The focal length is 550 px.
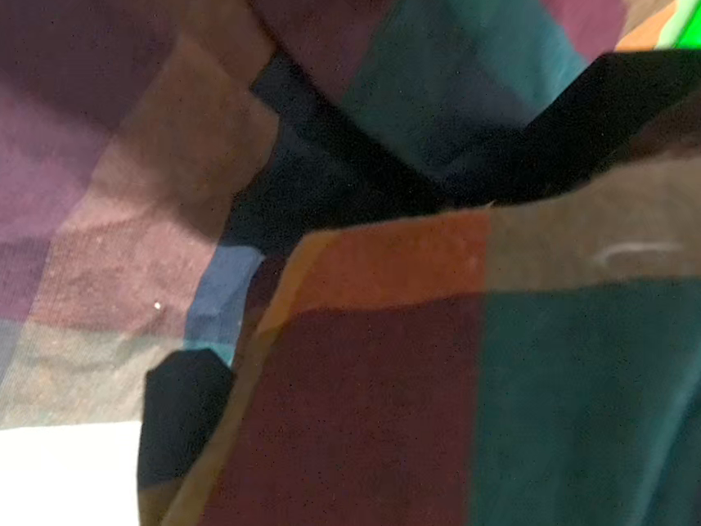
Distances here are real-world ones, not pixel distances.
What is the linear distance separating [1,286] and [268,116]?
3.08 inches

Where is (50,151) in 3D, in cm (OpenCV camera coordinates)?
(-6.1, -2.1, 11.0)

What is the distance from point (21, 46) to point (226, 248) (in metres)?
0.08

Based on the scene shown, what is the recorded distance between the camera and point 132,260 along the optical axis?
0.14 m

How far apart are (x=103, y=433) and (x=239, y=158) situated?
0.10 meters

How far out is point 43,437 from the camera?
162 millimetres

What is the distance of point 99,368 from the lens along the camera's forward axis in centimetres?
15.1

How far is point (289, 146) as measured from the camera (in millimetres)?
166

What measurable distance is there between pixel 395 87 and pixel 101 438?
5.91 inches

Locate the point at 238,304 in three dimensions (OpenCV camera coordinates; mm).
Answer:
(-38, 13, 181)

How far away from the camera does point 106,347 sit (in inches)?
5.87

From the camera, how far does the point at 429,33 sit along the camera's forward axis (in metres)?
0.18

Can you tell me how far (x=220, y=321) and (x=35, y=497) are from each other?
0.08m

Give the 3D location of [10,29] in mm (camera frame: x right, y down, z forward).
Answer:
(-59, -38, 95)

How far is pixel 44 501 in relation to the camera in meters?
0.18

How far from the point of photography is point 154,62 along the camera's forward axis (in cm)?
11.9

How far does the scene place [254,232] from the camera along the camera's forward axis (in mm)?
169
